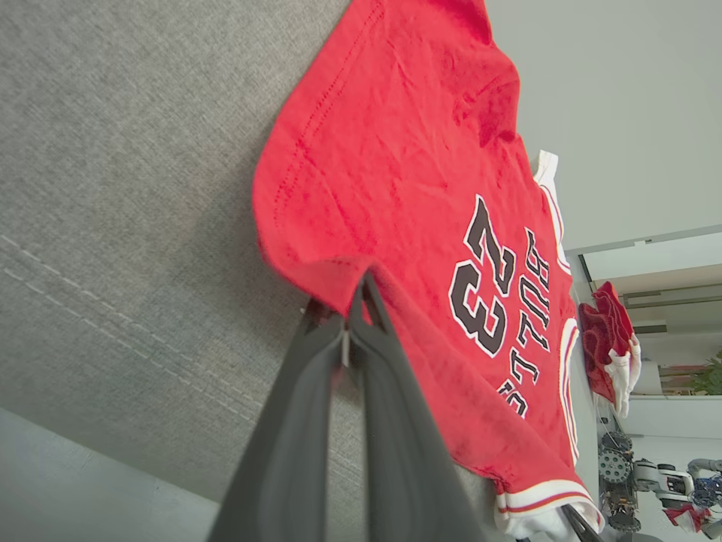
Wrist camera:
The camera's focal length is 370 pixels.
Measured from the camera, the spot at x=128, y=209 is eleven centimetres away.
The camera is separated from the spot at x=616, y=388 by fifty-three centimetres.
The z-distance from the camera to the spot at x=400, y=77 is twenty centimetres.
The spot at x=356, y=201 lies at roughly eighteen centimetres from the camera.
From the lens, the spot at x=316, y=59 is about sixteen centimetres away.
Between the spot at x=684, y=400 and the spot at x=573, y=369, the one more in the foreground is the spot at x=573, y=369.
